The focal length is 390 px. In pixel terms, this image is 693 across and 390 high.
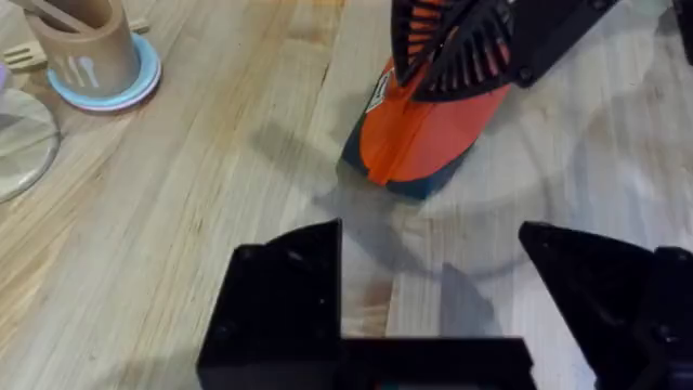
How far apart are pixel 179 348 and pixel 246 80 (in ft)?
0.723

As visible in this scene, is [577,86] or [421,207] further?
[577,86]

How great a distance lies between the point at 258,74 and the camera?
0.349 m

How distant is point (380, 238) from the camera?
300 millimetres

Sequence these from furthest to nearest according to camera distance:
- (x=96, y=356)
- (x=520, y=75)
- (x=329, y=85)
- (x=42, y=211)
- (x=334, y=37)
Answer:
(x=334, y=37) > (x=329, y=85) > (x=42, y=211) > (x=96, y=356) > (x=520, y=75)

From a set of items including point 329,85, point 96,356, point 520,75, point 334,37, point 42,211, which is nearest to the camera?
point 520,75

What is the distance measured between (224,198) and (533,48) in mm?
224

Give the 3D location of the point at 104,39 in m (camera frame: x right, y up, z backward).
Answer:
(-0.161, 0.108, -0.266)

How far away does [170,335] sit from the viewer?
0.831ft

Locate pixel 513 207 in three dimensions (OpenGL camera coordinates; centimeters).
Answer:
(14.2, -0.7, -32.8)

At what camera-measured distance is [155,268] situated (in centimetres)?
26.9

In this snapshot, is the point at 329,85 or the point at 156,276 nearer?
the point at 156,276

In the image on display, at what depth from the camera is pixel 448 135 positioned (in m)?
0.269

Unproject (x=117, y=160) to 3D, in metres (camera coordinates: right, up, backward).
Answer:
(-0.171, 0.029, -0.298)

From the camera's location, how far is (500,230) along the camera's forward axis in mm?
317

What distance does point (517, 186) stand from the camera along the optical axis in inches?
13.26

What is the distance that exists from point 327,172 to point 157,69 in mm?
163

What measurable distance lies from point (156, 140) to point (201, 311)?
0.140 metres

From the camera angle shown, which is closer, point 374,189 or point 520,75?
point 520,75

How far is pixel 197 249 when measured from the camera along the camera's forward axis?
279mm

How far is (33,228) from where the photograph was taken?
0.884 feet

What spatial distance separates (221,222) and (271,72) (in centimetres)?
14.7
